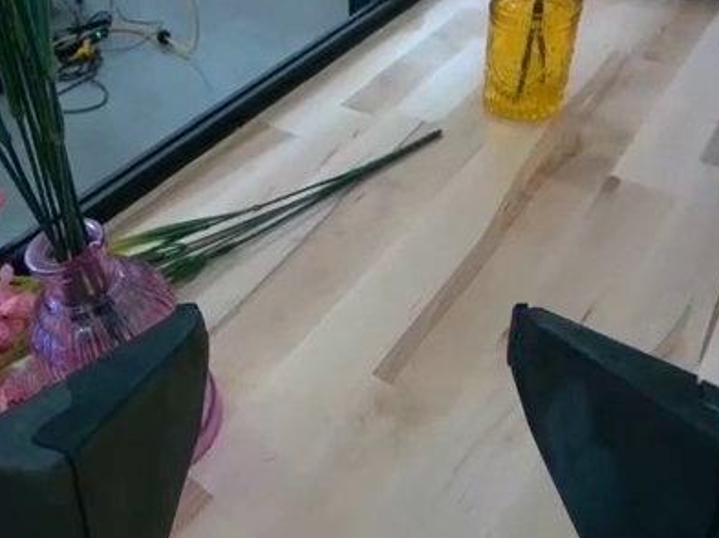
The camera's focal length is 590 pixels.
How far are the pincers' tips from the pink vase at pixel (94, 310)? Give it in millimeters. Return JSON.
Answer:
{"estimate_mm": 148}
